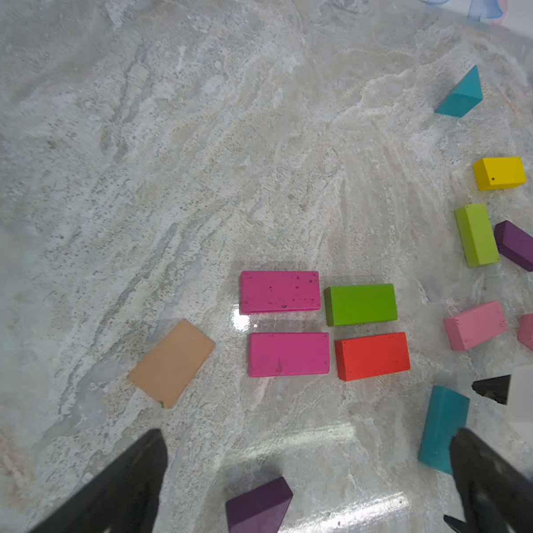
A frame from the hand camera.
I'd like to know which is nearer the camera: the red brick @ <371, 356> or the purple brick @ <520, 245>.
The red brick.

I'd like to know which is nearer the camera: the lime brick @ <476, 235> or the tan block.
The tan block.

I'd like to know which is nearer the camera: the purple prism or the green brick @ <359, 304>.
The purple prism.

What's the grasp width for the lime brick @ <476, 235>? Roughly is fine. Write numbers in words.
Three centimetres.

Check whether the width of the tan block is under 6 centimetres. (Y/N)
Y.

Length of the lime brick @ <476, 235>? Roughly is fine. Write numbers in words.
Six centimetres.

Length of the tan block? Roughly is fine. Write numbers in words.
Five centimetres.

